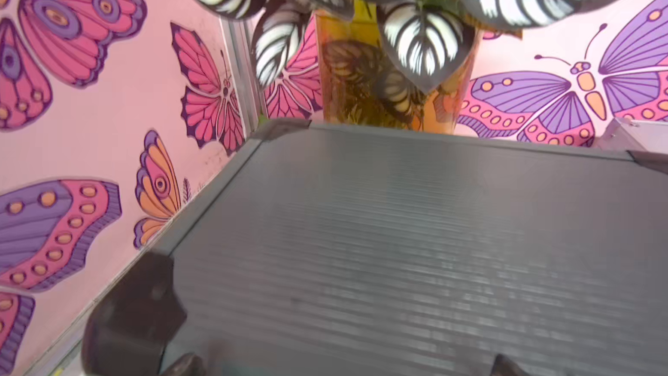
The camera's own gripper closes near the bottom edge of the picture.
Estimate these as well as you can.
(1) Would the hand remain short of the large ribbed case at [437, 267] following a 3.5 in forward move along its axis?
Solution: no
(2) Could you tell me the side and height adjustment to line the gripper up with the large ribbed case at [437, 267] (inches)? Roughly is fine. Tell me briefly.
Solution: Shift 2 in to the right and 0 in up.
